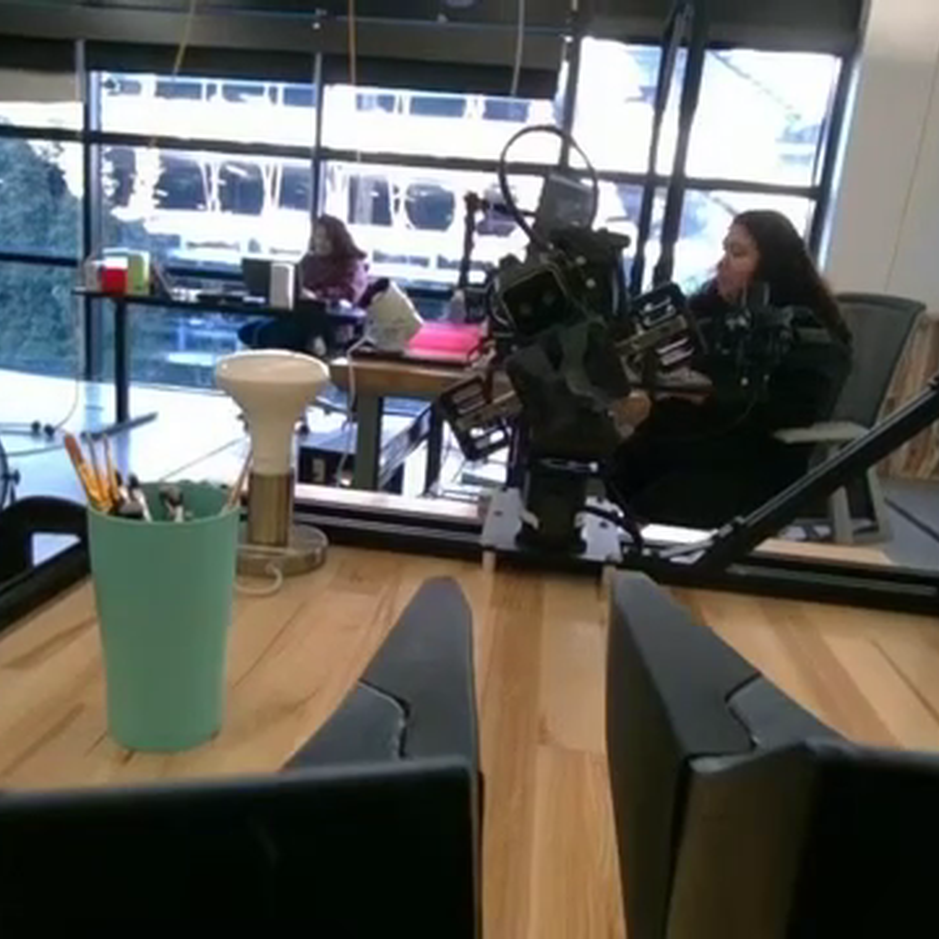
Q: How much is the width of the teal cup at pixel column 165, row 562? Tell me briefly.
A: About 6.5 cm, judging by the image.
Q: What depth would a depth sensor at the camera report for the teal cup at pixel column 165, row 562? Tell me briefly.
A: About 41.7 cm.
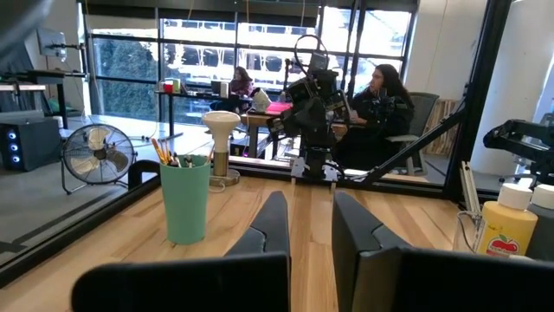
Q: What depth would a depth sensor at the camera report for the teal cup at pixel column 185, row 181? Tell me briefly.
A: About 41.7 cm.
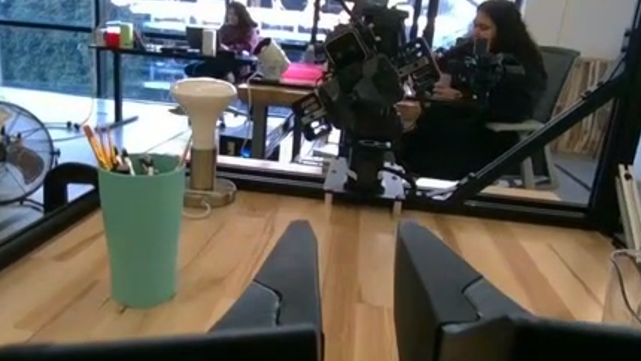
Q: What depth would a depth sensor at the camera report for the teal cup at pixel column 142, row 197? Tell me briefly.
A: About 41.7 cm.
